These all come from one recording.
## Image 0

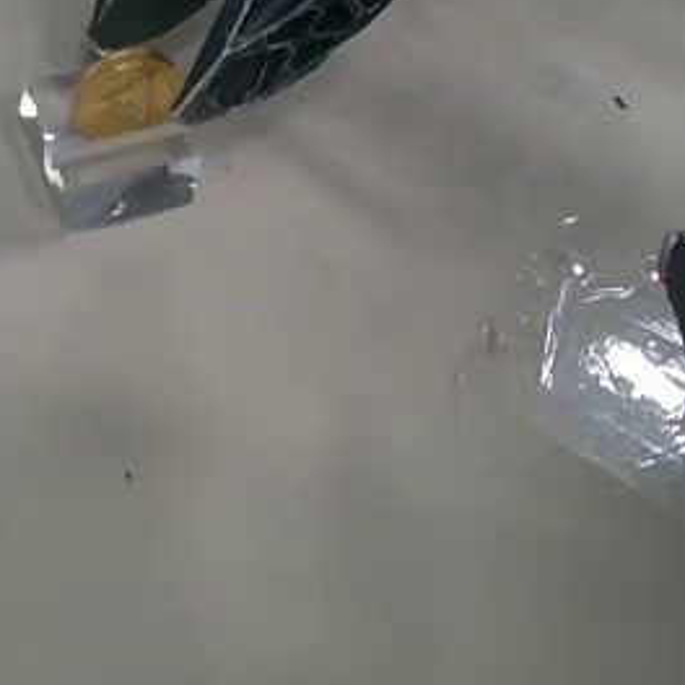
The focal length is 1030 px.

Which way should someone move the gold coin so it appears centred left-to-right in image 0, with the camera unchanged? right
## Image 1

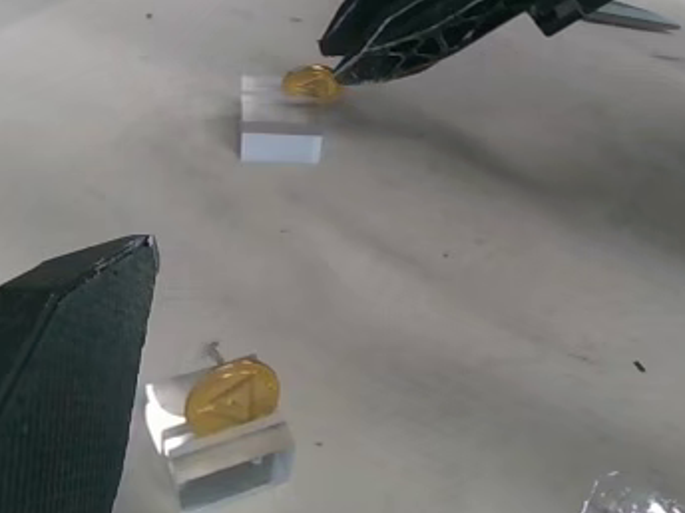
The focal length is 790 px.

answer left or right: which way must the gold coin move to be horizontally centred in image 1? right
